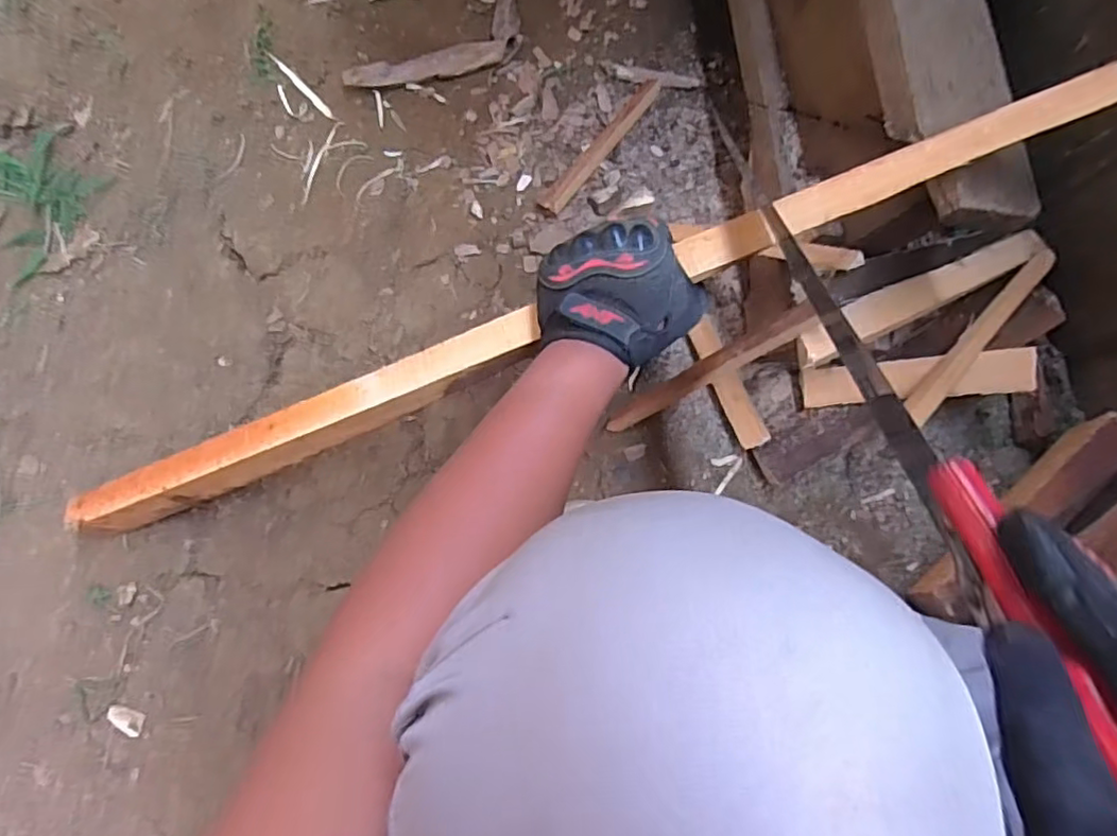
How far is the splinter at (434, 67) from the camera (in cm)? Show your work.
Edges: (344, 85), (507, 49)
Actual span ≈ 17.8 cm
Span in pixels = √((507 − 344)² + (85 − 49)²) = 167 px
Focal length ≈ 660 px
Depth = focal length × actual span / span in pixels = 660 × 17.8 / 167 = 70.3 cm
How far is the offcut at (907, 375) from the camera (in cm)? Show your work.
Edges: (801, 390), (1037, 369)
Actual span ≈ 22.8 cm
Span in pixels = √((1037 − 801)² + (390 − 369)²) = 237 px
Depth = focal length × actual span / span in pixels = 660 × 22.8 / 237 = 63.5 cm
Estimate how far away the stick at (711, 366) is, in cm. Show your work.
Edges: (607, 430), (815, 314)
Actual span ≈ 21.3 cm
Span in pixels = √((815 − 607)² + (430 − 314)²) = 238 px
Depth = focal length × actual span / span in pixels = 660 × 21.3 / 238 = 59.1 cm
